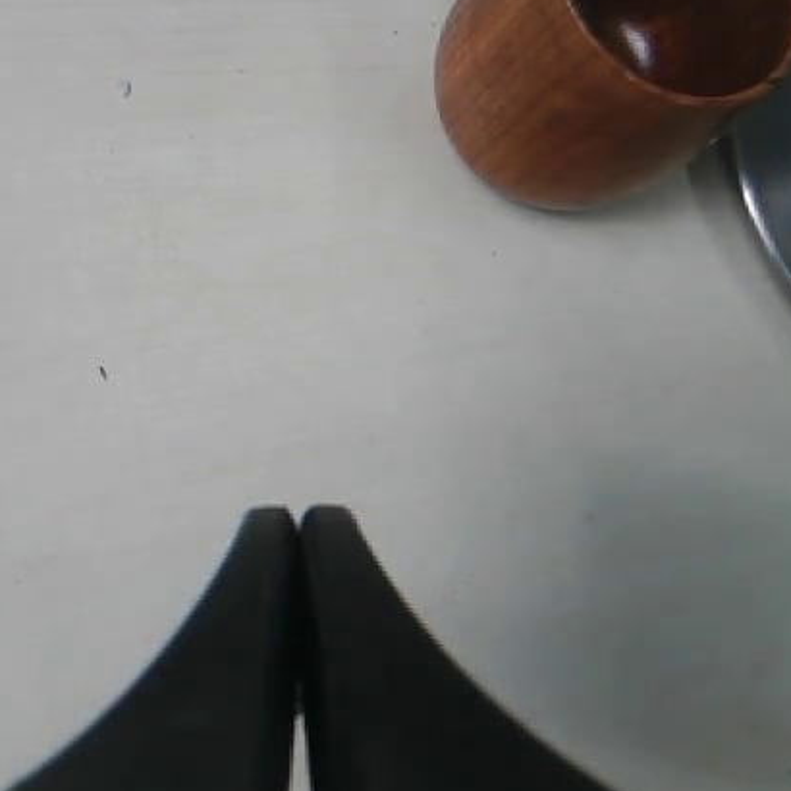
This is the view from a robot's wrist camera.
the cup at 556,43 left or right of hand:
right
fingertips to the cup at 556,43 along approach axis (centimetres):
12.2
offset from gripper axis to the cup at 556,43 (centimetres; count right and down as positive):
[5.9, -5.6]
